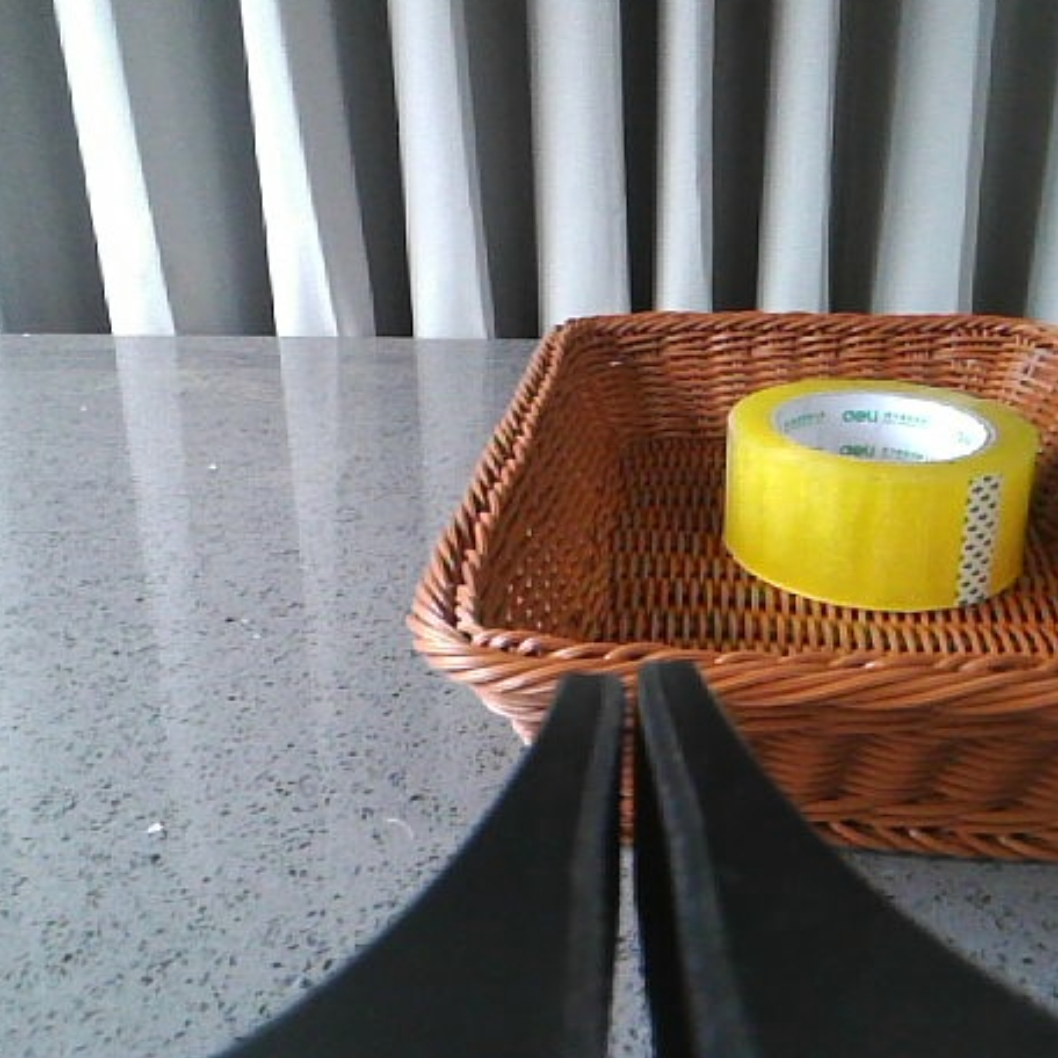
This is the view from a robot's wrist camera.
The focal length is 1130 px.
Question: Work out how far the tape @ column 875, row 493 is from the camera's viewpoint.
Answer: About 37.2 cm from the camera.

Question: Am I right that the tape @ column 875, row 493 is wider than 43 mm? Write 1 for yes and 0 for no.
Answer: 1

